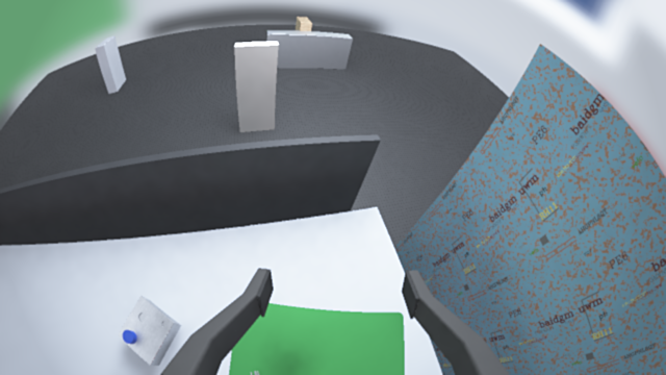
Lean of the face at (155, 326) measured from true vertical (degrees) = 90
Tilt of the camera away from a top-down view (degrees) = 39
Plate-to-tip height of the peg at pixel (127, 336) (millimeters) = 15
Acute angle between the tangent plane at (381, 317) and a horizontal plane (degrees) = 1
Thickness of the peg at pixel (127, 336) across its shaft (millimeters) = 28
